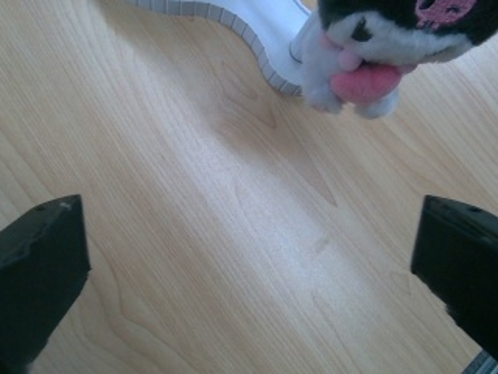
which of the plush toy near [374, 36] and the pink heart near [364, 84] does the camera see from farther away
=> pink heart
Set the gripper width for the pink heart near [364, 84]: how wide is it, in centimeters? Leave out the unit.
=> 1.6
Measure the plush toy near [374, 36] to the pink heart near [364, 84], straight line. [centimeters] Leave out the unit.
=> 2.6
